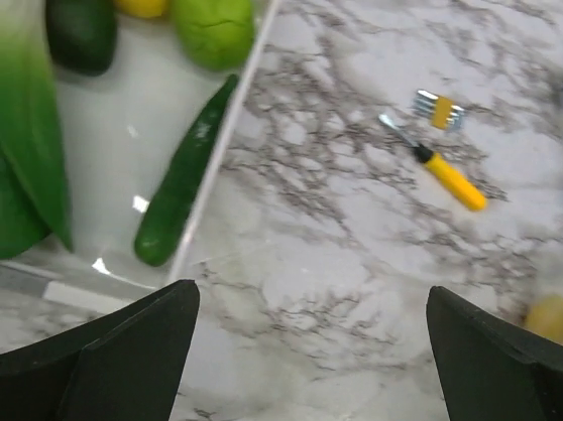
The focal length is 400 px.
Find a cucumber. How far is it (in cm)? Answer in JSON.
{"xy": [164, 219], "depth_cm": 28.7}
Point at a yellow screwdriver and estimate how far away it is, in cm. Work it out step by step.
Position in the image: (449, 176)
Edges: (381, 114), (482, 208)
Span in pixels = √((482 − 381)² + (208 − 114)²) = 138 px
Actual span ≈ 14.6 cm
Depth = focal length × actual span ÷ span in pixels = 400 × 14.6 ÷ 138 = 42.3 cm
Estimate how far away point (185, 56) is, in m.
0.336
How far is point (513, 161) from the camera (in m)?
0.458
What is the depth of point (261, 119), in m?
0.359
